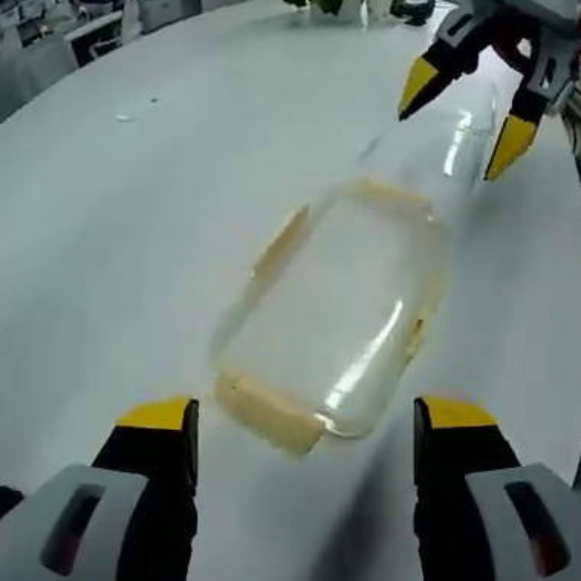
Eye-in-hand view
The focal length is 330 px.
Input: How much is the width of the container near (318, 338)?
Output: Roughly 125 millimetres.
